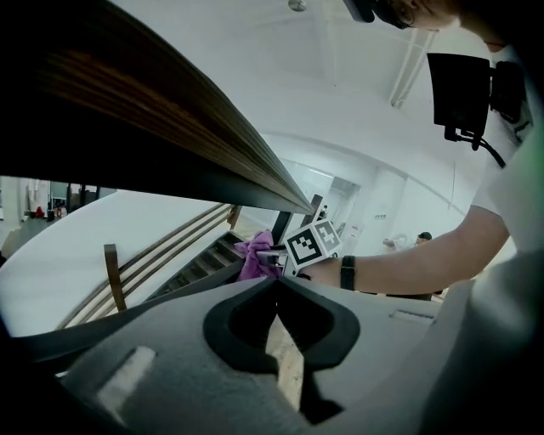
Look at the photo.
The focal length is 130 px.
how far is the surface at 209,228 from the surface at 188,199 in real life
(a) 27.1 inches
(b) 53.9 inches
(a)
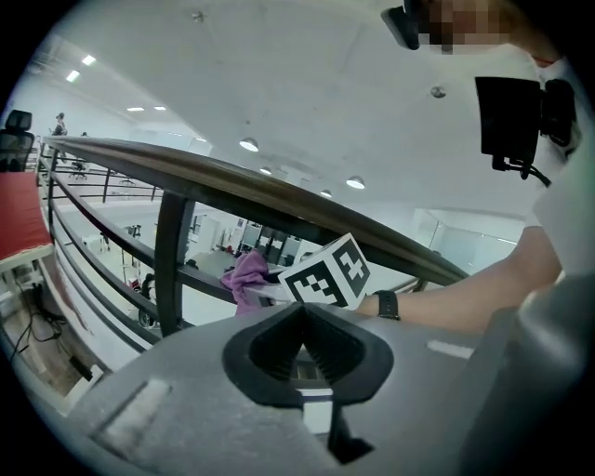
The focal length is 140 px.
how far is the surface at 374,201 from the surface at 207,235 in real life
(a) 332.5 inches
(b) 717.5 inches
(a)
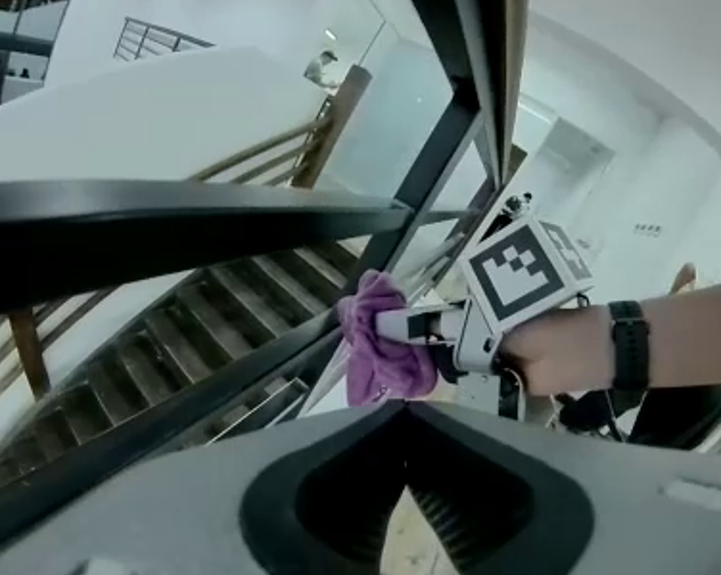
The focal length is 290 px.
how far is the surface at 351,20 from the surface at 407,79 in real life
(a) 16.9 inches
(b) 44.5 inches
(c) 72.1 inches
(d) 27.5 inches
(b)
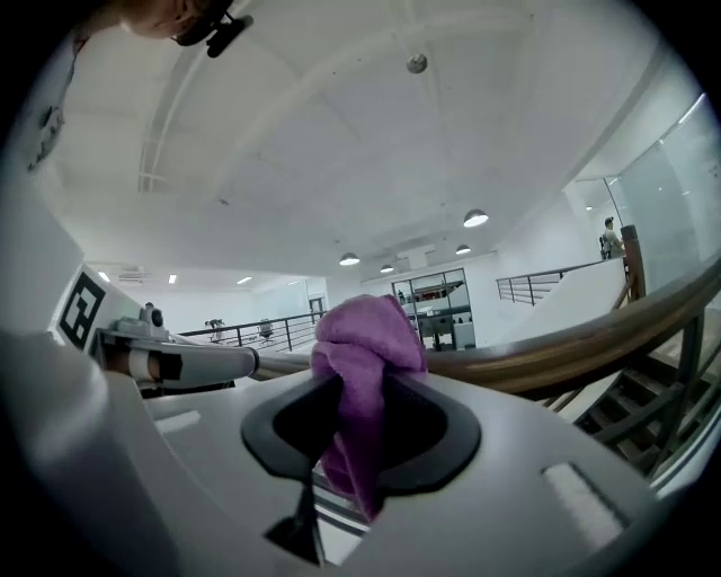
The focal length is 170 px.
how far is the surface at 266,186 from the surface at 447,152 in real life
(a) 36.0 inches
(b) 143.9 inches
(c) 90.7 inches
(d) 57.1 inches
(b)
